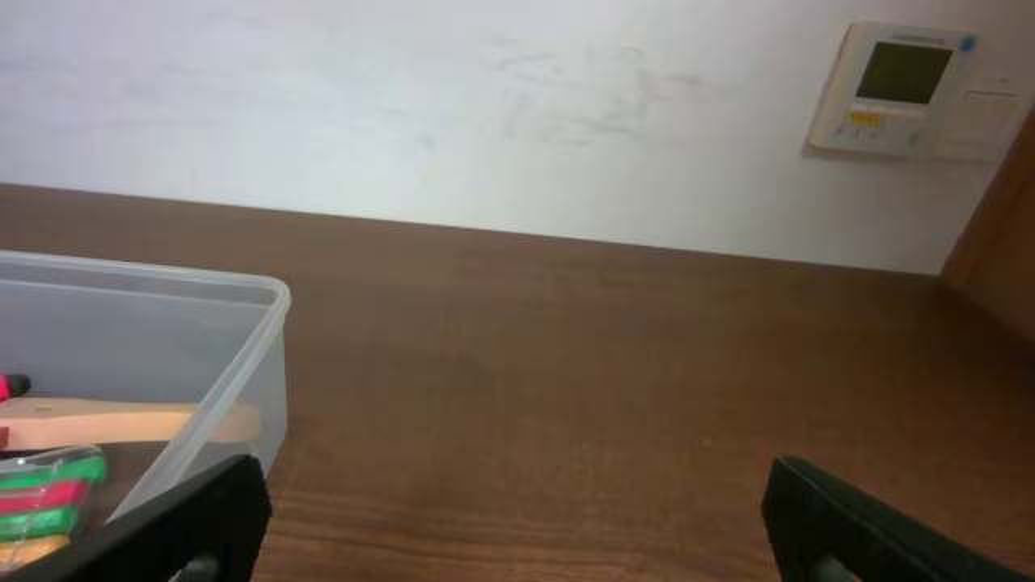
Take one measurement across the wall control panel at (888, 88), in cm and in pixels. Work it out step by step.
Physical span ~ 14.1 cm
Edge pixels: (830, 82), (960, 97)
Span in the image = sqrt((960 - 830)**2 + (97 - 82)**2) = 131 px
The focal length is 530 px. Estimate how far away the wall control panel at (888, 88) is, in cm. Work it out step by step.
Distance from the camera = focal length * physical span / span in the image = 530 * 14.1 / 131 = 57.0 cm
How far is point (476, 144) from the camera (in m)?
0.58
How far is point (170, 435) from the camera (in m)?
0.29
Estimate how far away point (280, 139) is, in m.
0.58
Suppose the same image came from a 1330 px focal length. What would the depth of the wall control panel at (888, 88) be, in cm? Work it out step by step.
Distance from the camera = focal length * physical span / span in the image = 1330 * 14.1 / 131 = 143.2 cm
